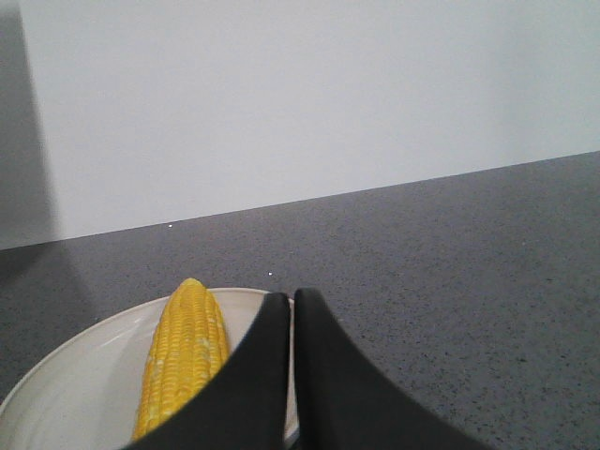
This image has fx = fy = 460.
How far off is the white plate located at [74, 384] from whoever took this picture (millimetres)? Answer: Roughly 301 millimetres.
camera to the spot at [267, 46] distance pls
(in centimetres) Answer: Roughly 59.9 centimetres.
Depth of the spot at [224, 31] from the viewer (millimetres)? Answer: Roughly 591 millimetres.
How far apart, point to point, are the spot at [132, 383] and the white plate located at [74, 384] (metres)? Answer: Roughly 0.038 metres.
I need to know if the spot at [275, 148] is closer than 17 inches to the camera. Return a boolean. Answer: False
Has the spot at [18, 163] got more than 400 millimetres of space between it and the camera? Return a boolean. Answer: True
